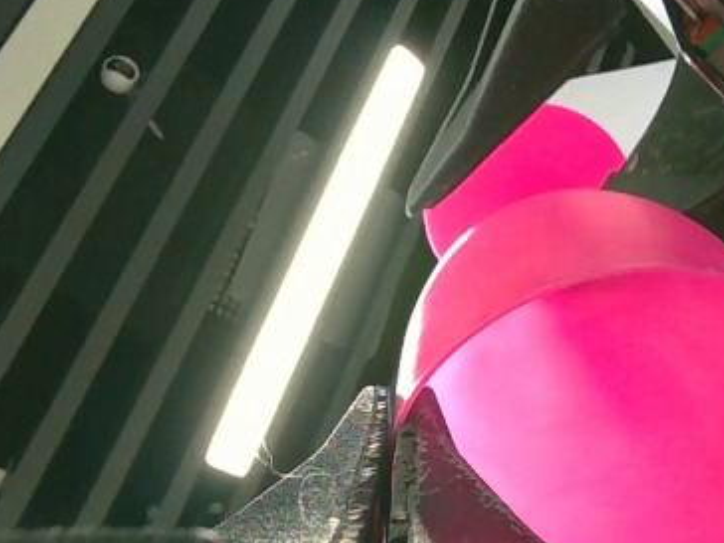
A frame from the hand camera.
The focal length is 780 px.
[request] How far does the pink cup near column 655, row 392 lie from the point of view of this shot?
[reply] Its depth is about 17.1 centimetres.
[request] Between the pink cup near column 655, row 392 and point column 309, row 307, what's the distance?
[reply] Around 168.9 centimetres.
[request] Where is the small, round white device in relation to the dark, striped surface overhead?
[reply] The small, round white device is on the dark, striped ceiling.
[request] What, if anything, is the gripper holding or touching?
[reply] The gripper appears to be touching the rim of a bright pink, cup-like object.
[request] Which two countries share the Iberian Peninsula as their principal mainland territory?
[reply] Spain and Portugal
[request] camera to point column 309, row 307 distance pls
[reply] Its depth is about 184.8 centimetres.
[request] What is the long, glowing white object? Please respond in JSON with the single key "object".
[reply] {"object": "light fixture"}
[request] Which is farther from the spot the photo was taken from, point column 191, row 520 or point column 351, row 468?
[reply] Point column 191, row 520 is further away.
